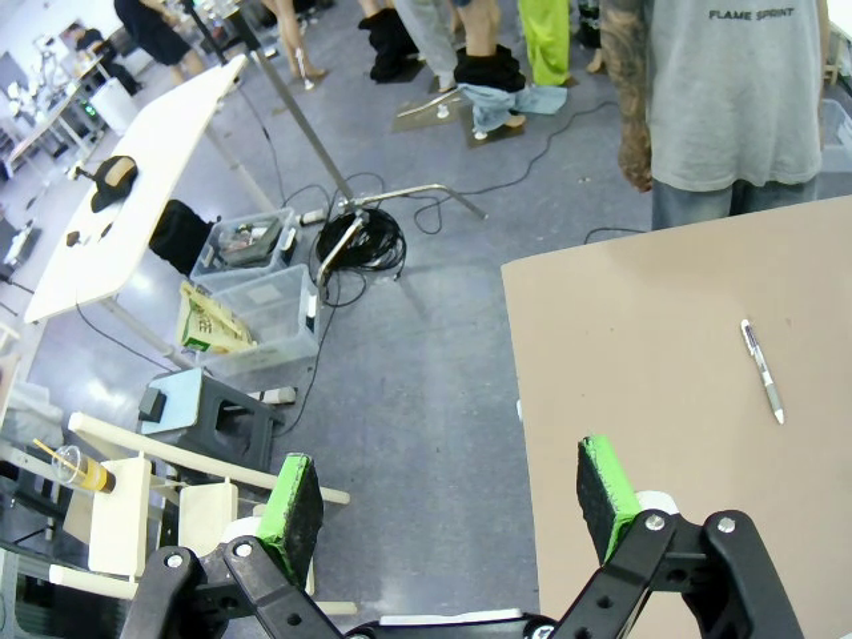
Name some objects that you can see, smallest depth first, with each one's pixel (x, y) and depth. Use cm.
white pen: [747, 330]; 51.2 cm
plastic cup with straw: [72, 467]; 86.9 cm
white wooden chair: [115, 530]; 91.2 cm
white table: [96, 256]; 117.7 cm
black cap: [115, 177]; 125.5 cm
gray step stool: [189, 409]; 133.6 cm
mannequin leg: [546, 25]; 191.2 cm
clear plastic bin: [276, 306]; 201.7 cm
black cable coil: [380, 244]; 203.0 cm
mannequin leg: [424, 21]; 212.0 cm
clear plastic bin: [208, 273]; 217.9 cm
mannequin leg: [290, 36]; 272.7 cm
white table: [53, 117]; 427.4 cm

